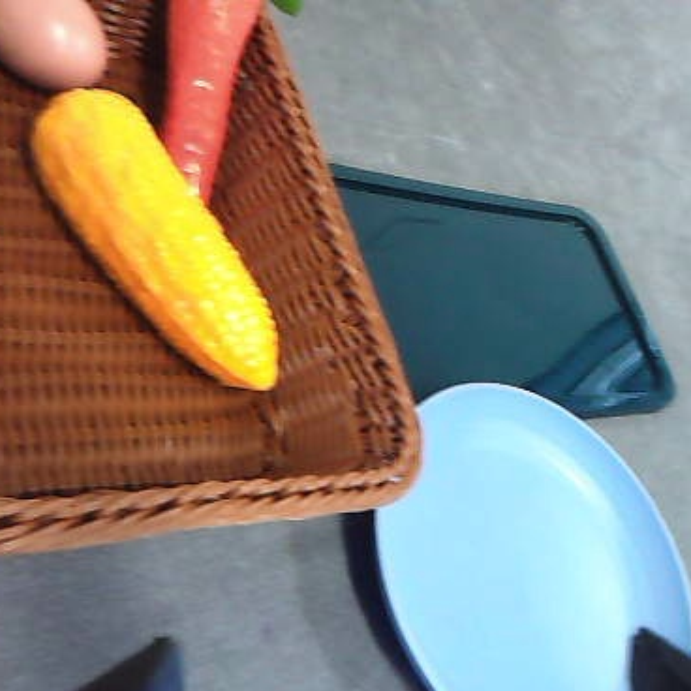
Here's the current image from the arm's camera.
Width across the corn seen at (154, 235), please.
4.6 centimetres.

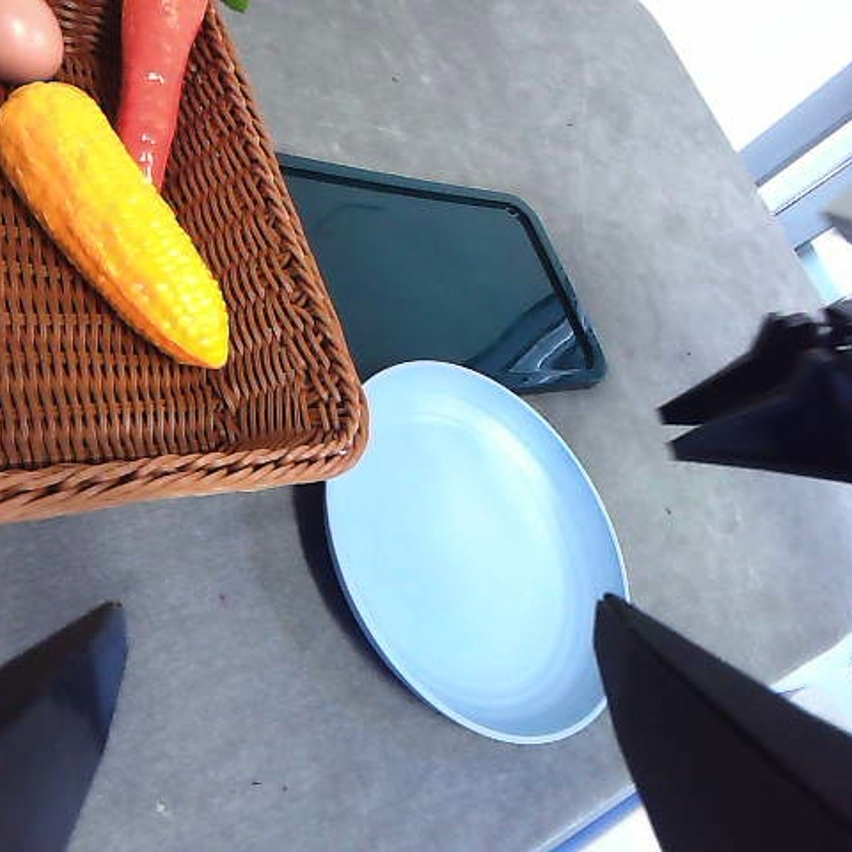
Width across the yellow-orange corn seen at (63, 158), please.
4.5 centimetres.

